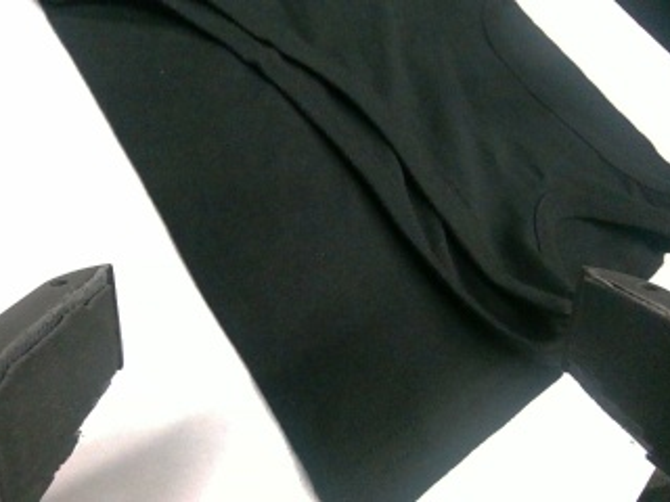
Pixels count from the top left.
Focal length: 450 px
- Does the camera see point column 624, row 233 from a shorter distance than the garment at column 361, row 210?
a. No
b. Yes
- a
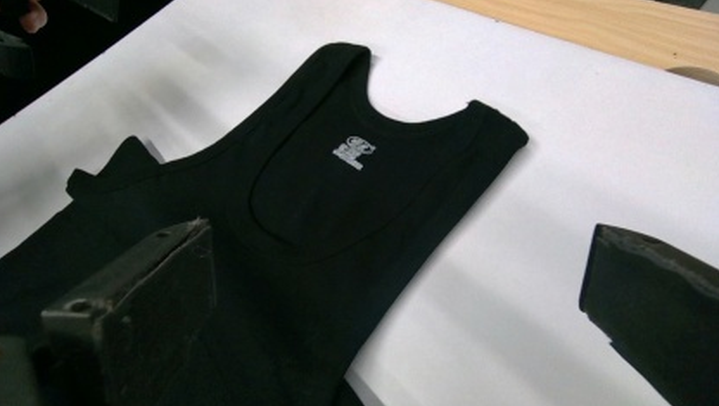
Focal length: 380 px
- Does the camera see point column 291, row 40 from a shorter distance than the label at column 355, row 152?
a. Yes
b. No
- b
